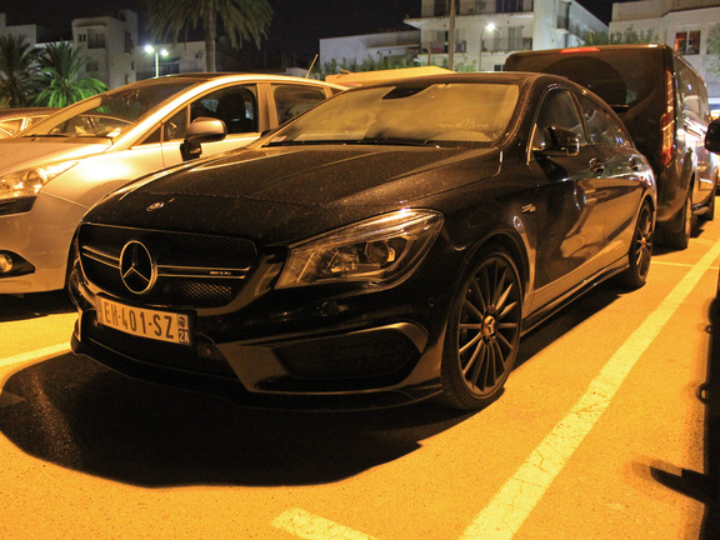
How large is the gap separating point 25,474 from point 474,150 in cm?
229

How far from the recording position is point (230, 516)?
2.29 m

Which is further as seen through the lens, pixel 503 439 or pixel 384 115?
pixel 384 115

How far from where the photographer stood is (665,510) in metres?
2.35

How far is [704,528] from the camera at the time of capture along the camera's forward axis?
2242 millimetres

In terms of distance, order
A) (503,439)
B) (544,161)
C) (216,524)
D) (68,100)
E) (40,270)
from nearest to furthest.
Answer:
(216,524) → (503,439) → (544,161) → (40,270) → (68,100)

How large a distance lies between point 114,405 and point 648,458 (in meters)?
2.22

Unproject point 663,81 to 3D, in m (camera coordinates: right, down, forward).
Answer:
(2.82, -1.75, 6.72)

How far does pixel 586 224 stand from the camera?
13.3 feet

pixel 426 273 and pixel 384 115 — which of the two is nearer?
pixel 426 273

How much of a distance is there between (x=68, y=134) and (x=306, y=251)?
3619 mm

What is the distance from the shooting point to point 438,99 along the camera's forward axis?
3939 millimetres

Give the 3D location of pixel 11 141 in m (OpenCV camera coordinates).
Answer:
(-2.59, -0.95, 5.29)

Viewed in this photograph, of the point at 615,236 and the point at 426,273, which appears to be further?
the point at 615,236

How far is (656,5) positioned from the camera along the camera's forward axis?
53068 millimetres

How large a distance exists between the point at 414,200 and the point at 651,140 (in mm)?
4797

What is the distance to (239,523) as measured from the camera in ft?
7.39

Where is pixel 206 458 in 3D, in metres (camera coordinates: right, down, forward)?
(-0.58, 0.71, 2.69)

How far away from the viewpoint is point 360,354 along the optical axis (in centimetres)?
253

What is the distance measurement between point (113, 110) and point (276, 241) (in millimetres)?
3604

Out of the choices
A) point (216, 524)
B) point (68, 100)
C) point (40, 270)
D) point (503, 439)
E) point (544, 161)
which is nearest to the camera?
point (216, 524)

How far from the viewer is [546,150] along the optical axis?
3.59 meters

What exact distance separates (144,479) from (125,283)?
74 cm
